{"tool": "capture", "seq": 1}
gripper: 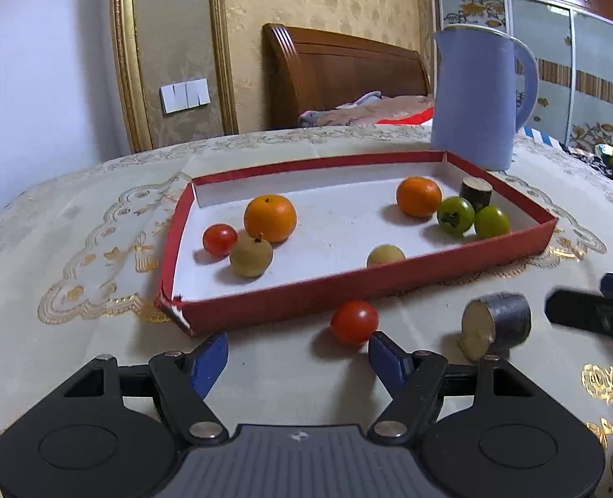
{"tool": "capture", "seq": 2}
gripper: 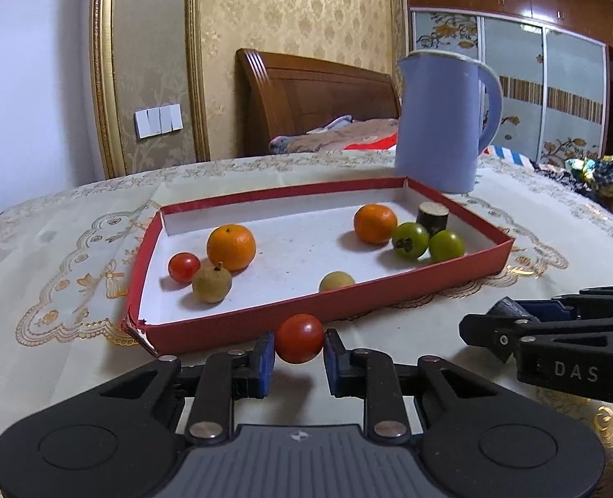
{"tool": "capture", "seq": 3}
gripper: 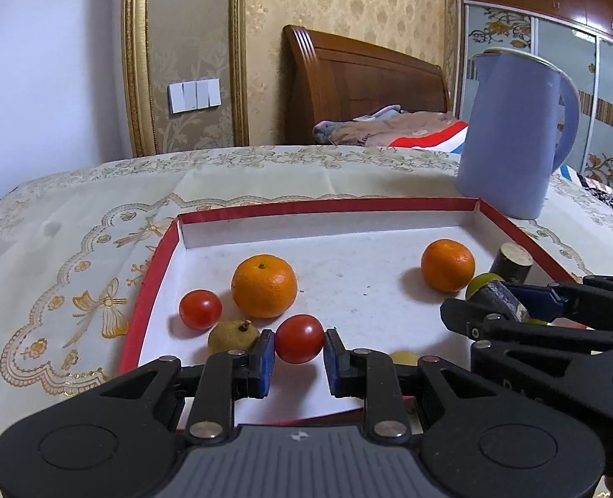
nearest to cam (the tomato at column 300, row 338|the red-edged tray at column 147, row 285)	The tomato.
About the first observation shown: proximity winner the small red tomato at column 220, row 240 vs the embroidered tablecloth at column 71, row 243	The small red tomato.
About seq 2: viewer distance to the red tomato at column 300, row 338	0.140 m.
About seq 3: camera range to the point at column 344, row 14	1.210 m.
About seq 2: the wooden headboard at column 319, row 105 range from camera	1.506 m.
